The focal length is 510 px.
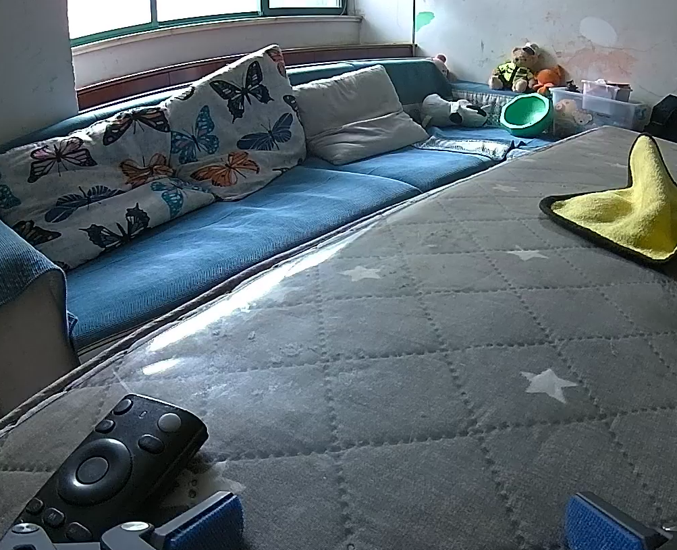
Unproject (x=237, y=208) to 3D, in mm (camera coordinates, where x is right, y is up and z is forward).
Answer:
(-285, 191, 1399)

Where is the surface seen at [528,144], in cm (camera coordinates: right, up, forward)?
(77.0, 57.5, 197.4)

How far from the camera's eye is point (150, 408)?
17.4cm

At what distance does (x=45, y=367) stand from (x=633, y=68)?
2.59m

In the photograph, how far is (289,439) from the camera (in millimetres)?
179

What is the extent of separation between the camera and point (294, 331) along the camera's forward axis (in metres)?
0.25

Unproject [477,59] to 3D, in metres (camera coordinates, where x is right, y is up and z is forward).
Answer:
(0.729, 1.258, 2.613)

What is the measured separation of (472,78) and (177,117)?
179.8 centimetres

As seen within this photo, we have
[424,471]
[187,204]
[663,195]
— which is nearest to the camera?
[424,471]

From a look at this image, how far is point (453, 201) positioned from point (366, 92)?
71.49 inches

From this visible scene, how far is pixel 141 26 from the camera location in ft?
7.21

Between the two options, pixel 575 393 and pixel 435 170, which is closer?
pixel 575 393

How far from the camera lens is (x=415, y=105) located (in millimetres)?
2404

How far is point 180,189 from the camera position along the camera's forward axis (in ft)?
4.73

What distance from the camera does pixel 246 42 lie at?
8.356 ft

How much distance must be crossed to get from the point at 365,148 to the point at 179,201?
2.504ft

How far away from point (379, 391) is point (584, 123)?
2.27 m

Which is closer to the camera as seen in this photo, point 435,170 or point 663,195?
point 663,195

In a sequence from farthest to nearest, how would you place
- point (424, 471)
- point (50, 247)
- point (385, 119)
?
1. point (385, 119)
2. point (50, 247)
3. point (424, 471)

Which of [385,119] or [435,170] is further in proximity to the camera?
[385,119]

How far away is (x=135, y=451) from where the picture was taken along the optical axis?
15.4 cm

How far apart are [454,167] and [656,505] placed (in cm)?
159.8

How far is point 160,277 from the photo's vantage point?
1012 millimetres
